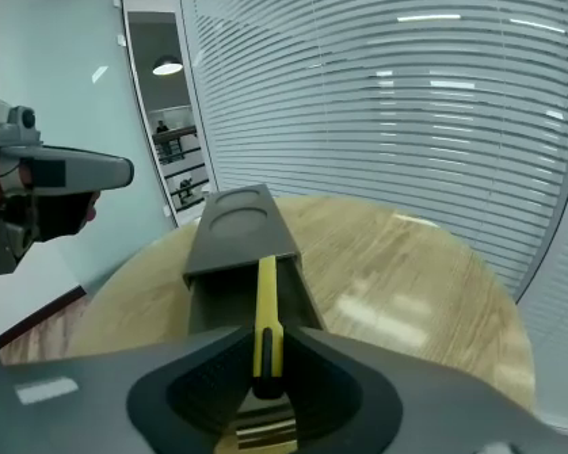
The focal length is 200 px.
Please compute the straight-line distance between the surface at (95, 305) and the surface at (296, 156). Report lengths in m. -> Around 0.581 m.
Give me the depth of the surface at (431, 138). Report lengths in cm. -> Somewhere near 35.4 cm.
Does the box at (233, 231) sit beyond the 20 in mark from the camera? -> No.
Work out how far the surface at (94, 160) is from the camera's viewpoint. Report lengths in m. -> I'd estimate 0.106 m.
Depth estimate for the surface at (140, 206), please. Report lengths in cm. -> I'd say 145.7 cm.
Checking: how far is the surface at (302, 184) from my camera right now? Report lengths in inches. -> I'd say 24.1 in.
